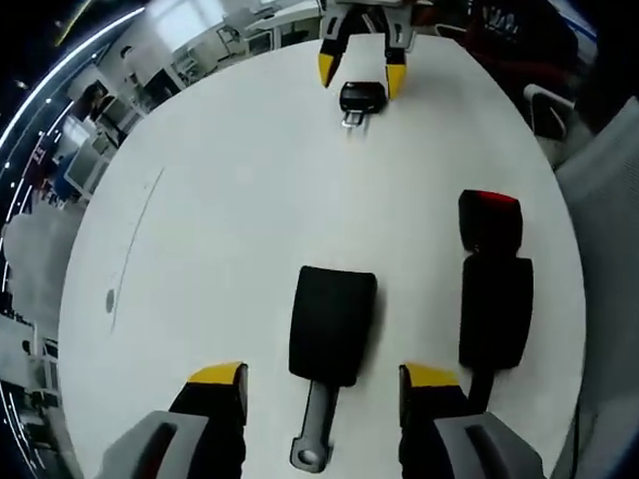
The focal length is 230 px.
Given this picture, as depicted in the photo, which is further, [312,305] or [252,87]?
[252,87]

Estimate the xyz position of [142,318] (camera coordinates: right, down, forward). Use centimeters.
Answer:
(-22.5, 9.7, 21.5)

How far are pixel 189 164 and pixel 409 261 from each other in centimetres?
32.9

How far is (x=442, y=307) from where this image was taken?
5.67 inches

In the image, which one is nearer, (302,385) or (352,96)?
(302,385)

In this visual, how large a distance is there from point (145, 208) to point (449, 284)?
425 millimetres

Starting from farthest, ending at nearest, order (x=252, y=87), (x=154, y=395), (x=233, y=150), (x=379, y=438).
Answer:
(x=252, y=87), (x=233, y=150), (x=154, y=395), (x=379, y=438)

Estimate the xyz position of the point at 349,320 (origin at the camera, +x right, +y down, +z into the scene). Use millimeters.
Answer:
(19, 50, 135)

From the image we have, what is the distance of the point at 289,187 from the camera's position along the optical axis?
223 mm

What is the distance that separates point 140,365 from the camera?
19.1 cm

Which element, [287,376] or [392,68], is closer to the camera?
[287,376]

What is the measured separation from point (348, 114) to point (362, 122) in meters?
0.024

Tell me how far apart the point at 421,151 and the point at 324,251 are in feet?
0.454

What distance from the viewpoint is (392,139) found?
21.5cm

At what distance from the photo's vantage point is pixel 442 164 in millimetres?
189

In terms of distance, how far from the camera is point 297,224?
7.99 inches

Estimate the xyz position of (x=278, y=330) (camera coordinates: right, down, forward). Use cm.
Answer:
(-3.2, 7.2, 17.0)

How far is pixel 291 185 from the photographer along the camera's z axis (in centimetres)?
22.3

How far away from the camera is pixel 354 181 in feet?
0.672

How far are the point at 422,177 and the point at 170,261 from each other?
0.288 metres

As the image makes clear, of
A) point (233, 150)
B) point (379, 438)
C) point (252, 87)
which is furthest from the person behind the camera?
point (252, 87)

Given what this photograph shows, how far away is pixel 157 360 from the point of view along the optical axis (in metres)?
0.188

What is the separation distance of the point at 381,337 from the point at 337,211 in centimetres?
10.9
